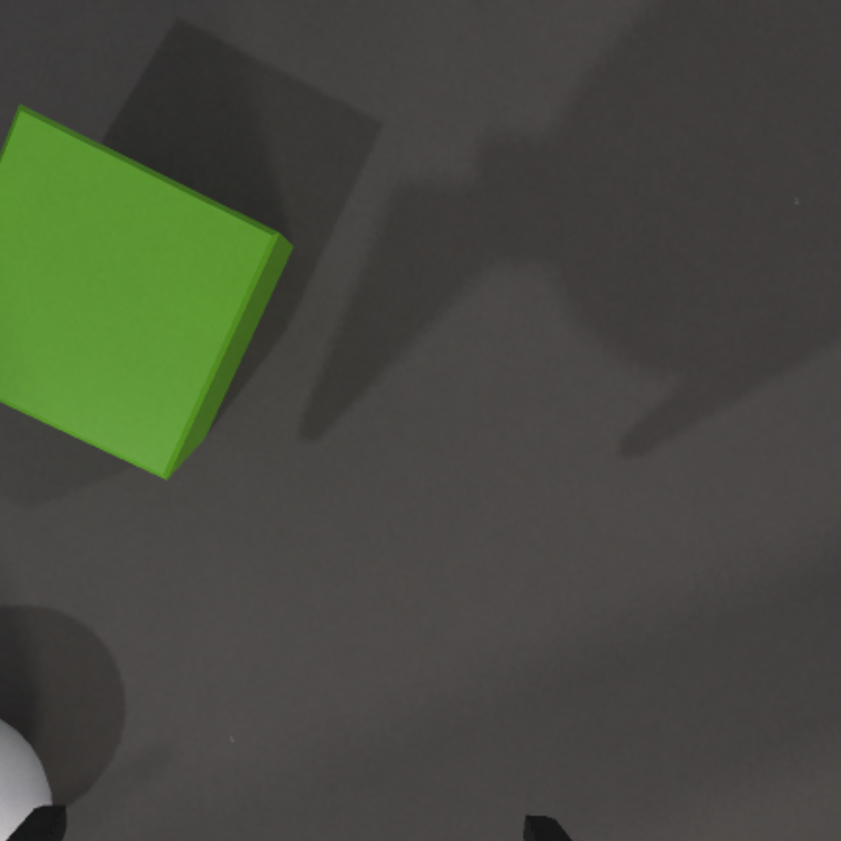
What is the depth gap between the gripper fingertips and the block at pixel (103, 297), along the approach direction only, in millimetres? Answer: Around 43 mm
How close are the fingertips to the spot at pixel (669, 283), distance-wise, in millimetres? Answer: Around 150 mm
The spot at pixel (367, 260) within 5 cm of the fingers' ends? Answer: No
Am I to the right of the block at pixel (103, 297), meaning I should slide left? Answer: Yes
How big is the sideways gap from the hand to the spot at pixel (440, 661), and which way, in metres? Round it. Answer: 0.04 m right
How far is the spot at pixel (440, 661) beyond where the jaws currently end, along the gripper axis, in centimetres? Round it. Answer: Around 9 cm
